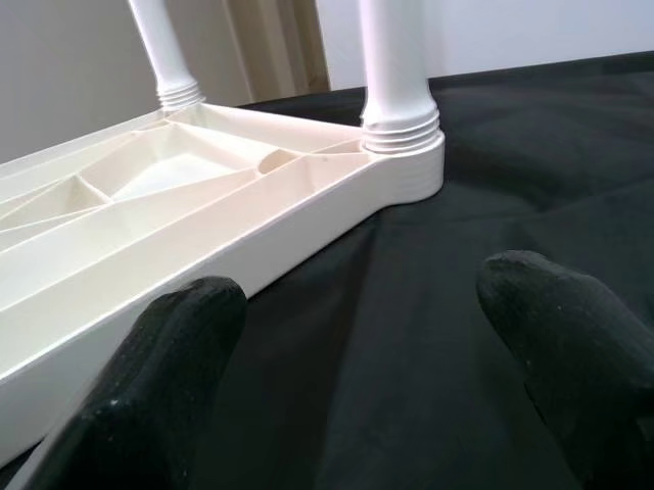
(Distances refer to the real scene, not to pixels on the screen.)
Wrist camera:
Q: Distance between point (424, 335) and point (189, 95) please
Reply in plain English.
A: The distance from point (424, 335) to point (189, 95) is 35.7 centimeters.
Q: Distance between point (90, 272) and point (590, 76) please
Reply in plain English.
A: The distance from point (90, 272) to point (590, 76) is 40.6 centimeters.
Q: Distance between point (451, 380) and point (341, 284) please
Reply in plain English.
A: The distance from point (451, 380) to point (341, 284) is 6.7 centimeters.
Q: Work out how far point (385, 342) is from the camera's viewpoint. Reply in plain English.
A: Measured from the camera, point (385, 342) is 15.5 centimeters away.
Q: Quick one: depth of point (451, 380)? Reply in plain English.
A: The distance from the camera to point (451, 380) is 13.6 centimeters.
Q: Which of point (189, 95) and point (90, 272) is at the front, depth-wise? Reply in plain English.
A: Of point (90, 272) and point (189, 95), the one nearer the lens is point (90, 272).
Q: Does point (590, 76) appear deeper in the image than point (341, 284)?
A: yep
